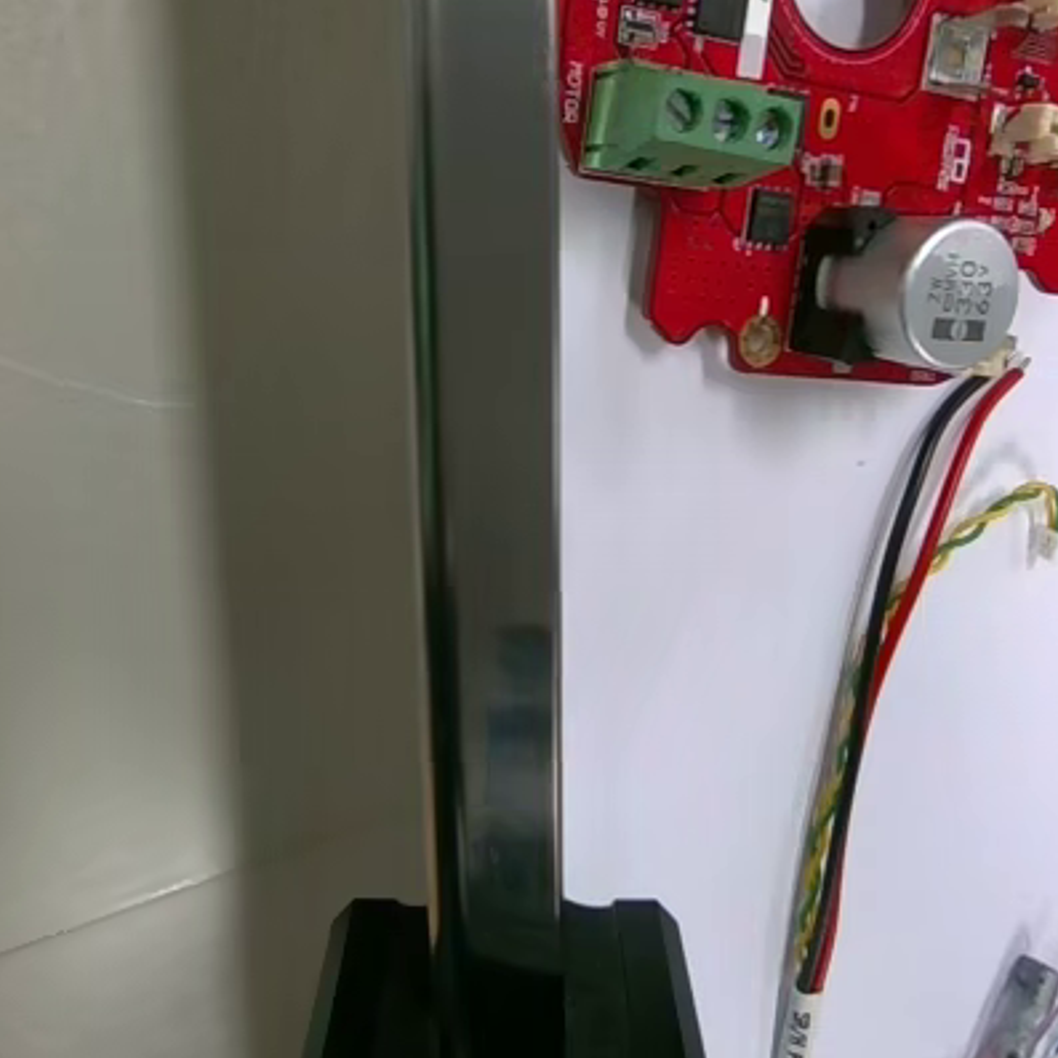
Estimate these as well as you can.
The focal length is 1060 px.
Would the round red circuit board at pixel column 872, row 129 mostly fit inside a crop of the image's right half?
yes

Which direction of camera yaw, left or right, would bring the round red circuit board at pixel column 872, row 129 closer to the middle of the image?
right

